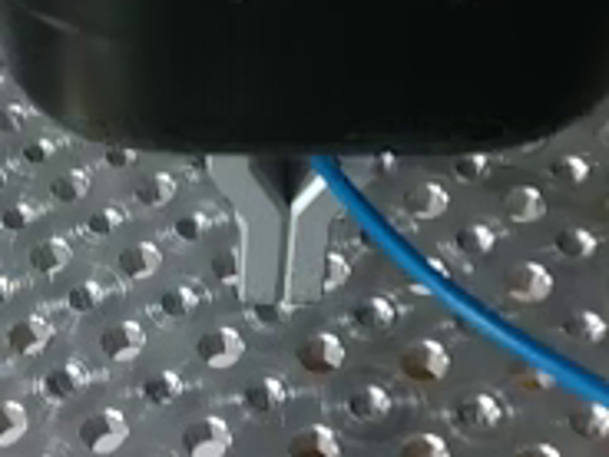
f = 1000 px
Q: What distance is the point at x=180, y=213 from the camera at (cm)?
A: The point at x=180, y=213 sits about 22.2cm away.
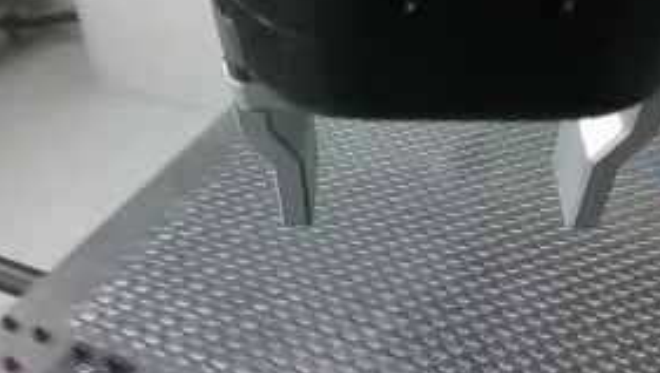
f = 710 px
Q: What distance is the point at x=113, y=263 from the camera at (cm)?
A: The point at x=113, y=263 sits about 63.3cm away.
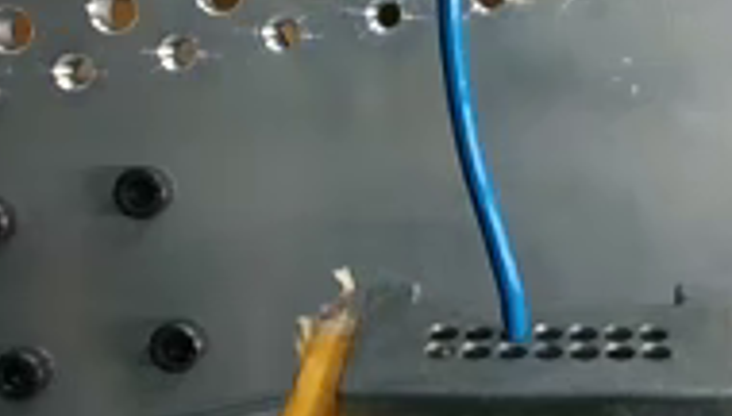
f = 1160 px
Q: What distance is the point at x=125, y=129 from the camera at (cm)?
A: The point at x=125, y=129 sits about 23.1cm away.
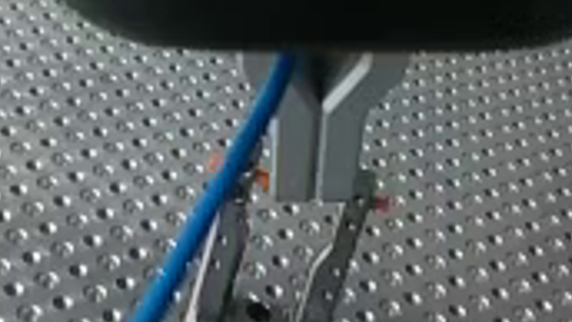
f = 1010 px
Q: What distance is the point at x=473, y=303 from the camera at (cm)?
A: The point at x=473, y=303 sits about 45.9cm away.
